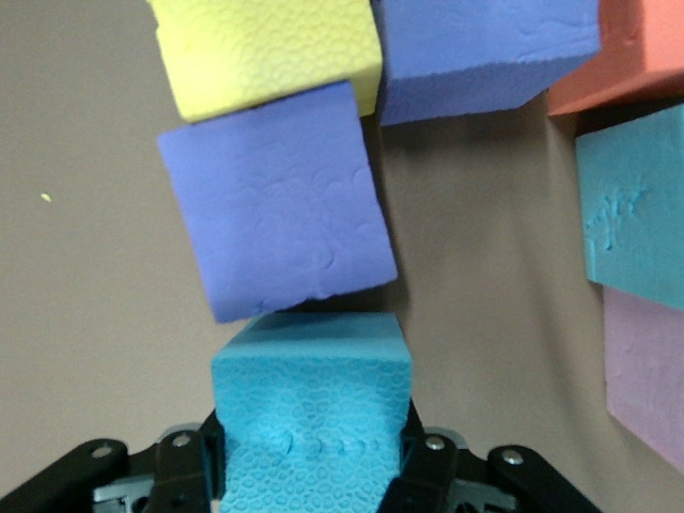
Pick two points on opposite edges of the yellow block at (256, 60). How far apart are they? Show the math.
True span ≈ 5.9 cm
Opposite edges: (164, 60), (381, 60)
Apparent span = 381 − 164 = 217 px
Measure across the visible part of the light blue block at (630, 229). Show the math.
True span ≈ 6.1 cm
Opposite edges: (630, 122), (630, 292)
Apparent span = 292 − 122 = 170 px
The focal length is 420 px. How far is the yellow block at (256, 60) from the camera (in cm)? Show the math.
Depth = focal length × true span / apparent span = 420 × 5.9 / 217 = 11.4 cm
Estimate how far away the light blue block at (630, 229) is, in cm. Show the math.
Depth = focal length × true span / apparent span = 420 × 6.1 / 170 = 15.1 cm
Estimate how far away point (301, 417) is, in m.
0.122
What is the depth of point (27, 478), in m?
0.200
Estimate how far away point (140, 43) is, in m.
0.170
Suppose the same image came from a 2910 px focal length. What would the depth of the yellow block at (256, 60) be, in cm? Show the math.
Depth = focal length × true span / apparent span = 2910 × 5.9 / 217 = 79.1 cm
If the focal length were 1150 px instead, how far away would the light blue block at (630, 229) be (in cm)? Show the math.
Depth = focal length × true span / apparent span = 1150 × 6.1 / 170 = 41.3 cm
